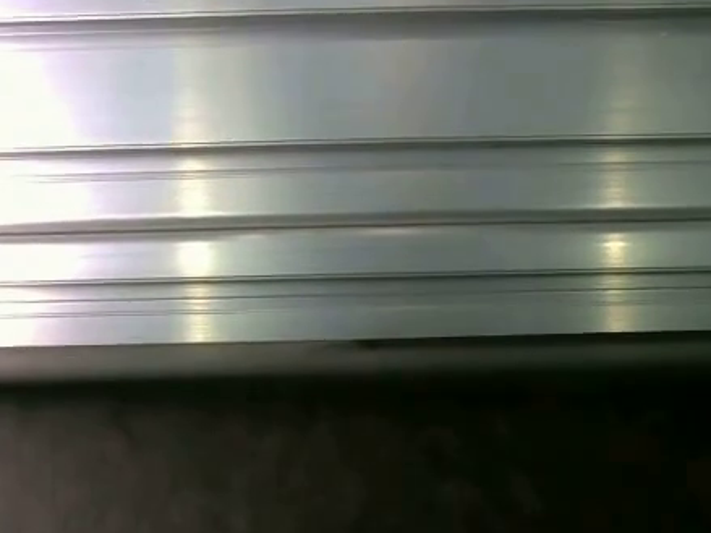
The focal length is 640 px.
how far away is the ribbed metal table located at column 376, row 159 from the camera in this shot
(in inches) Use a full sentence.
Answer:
From the lens, the ribbed metal table located at column 376, row 159 is about 7.8 inches away.
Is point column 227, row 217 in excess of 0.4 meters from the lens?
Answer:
no
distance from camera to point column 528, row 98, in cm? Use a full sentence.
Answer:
In this image, the depth of point column 528, row 98 is roughly 19.5 centimeters.
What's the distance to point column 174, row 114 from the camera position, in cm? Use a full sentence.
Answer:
Point column 174, row 114 lies at roughly 20.2 centimeters from the camera.
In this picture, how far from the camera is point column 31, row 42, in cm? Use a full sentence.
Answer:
The estimated depth of point column 31, row 42 from the camera is 20.4 centimeters.
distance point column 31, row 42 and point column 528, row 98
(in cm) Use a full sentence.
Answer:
Point column 528, row 98 lies at a distance from point column 31, row 42 of about 15.3 centimeters.
